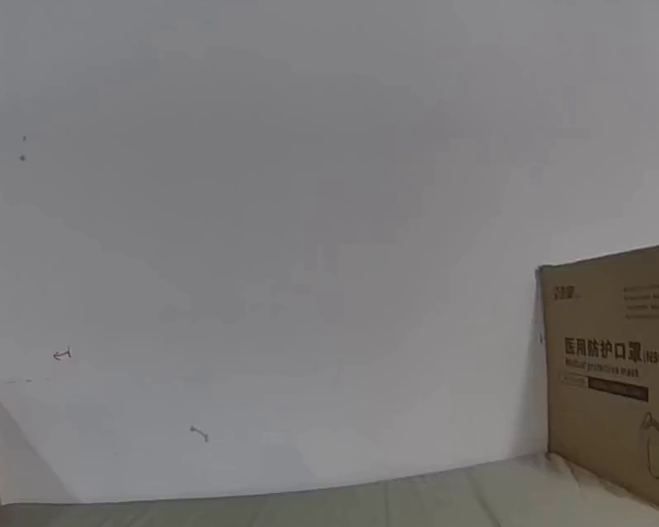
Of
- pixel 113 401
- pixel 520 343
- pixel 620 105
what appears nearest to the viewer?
pixel 113 401

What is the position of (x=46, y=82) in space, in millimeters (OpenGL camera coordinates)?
(-755, 536, -1100)

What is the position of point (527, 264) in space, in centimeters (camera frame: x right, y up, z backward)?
(53.7, 0.8, -122.4)

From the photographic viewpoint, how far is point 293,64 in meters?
1.20

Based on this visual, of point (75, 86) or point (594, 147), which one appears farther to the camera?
point (594, 147)

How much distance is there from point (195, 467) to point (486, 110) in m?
1.22

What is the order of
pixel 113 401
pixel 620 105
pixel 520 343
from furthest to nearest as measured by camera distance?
1. pixel 620 105
2. pixel 520 343
3. pixel 113 401

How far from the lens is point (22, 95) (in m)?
1.08

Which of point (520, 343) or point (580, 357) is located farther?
point (520, 343)

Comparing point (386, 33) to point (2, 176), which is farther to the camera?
point (386, 33)

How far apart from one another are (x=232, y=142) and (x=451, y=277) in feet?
2.11

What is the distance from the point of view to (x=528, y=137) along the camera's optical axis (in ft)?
4.17

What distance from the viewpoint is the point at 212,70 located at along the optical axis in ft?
3.83

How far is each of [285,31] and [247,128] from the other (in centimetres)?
31.8

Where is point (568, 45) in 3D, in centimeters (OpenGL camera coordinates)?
(79.6, 71.8, -134.5)

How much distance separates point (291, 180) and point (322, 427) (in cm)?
60.7

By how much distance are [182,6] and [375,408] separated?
3.962ft

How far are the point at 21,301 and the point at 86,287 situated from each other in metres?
0.19

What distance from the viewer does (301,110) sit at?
1.19 m

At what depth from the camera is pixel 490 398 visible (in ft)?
3.81

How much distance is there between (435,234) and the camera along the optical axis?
119.3 centimetres

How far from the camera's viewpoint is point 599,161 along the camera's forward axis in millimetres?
1304

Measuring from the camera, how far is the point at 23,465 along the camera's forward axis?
95.7 cm
